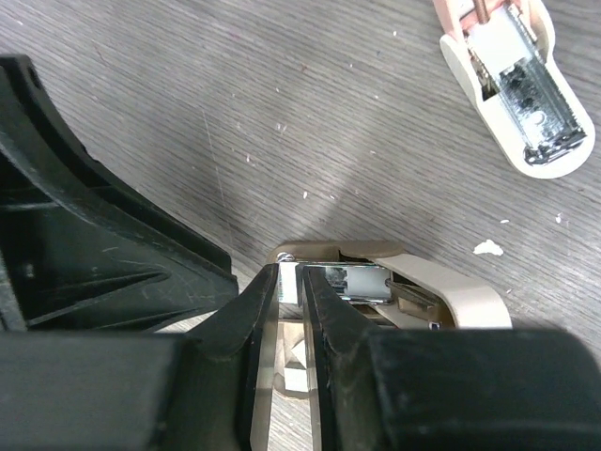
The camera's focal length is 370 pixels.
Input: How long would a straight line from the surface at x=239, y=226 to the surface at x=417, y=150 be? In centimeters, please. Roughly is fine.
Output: 9
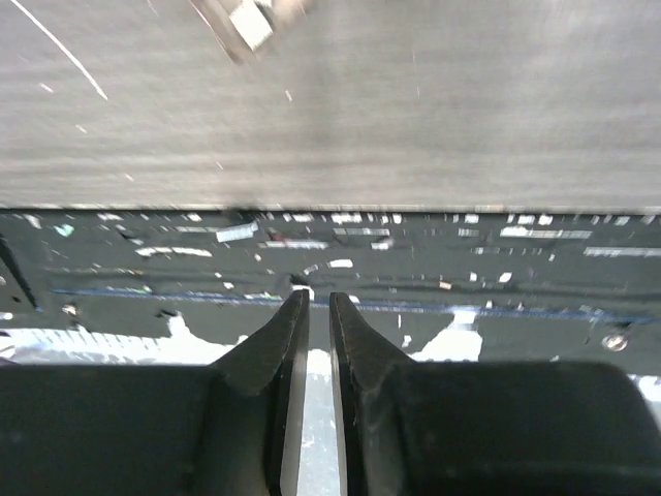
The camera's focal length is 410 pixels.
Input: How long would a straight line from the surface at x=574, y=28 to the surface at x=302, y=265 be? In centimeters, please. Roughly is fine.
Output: 17
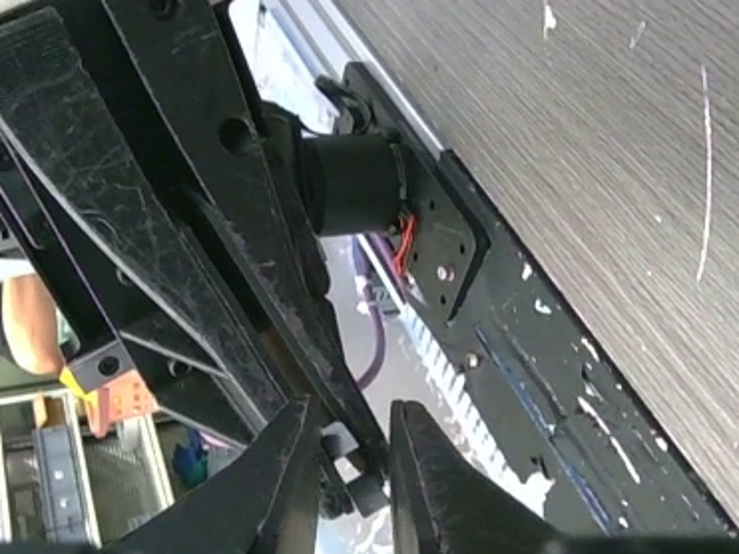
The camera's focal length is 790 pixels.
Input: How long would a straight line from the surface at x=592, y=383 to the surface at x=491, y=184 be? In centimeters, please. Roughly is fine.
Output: 12
